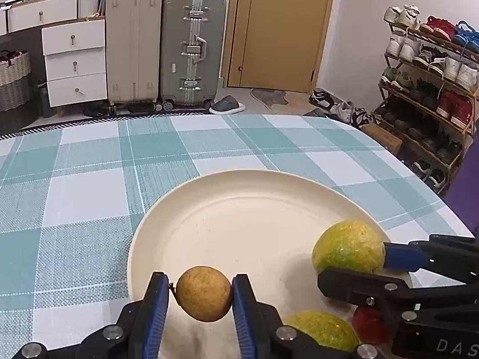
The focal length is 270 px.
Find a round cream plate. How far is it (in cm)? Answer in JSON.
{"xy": [257, 223], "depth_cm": 21.6}
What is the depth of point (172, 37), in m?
1.250
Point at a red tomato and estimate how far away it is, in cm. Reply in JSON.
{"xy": [367, 321], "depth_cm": 13.1}
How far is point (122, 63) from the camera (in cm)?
129.1
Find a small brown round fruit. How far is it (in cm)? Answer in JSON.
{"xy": [203, 291], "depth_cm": 11.2}
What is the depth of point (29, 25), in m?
0.949
